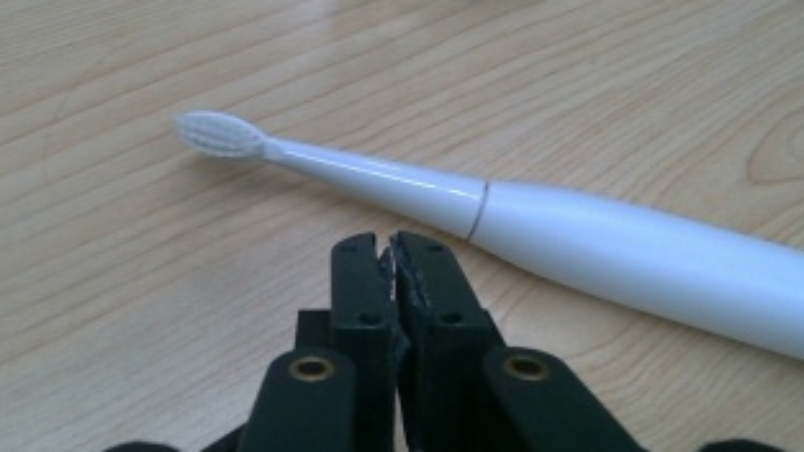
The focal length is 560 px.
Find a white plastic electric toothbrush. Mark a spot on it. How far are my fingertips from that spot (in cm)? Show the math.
Where the fingertips would meet: at (376, 286), depth: about 11.4 cm
White plastic electric toothbrush: at (746, 288), depth: about 13.0 cm
Ahead = object depth - fingertip depth = 13.0 - 11.4 = 1.6 cm
Right of the fingertips: about 8.8 cm
Down from the fingertips: about 0.2 cm
Total distance = sqrt(ahead^2 + right^2 + down^2) = sqrt(1.6^2 + 8.8^2 + 0.2^2) = 8.9 cm
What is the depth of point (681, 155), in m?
0.17
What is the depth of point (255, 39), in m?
0.18
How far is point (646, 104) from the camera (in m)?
0.18
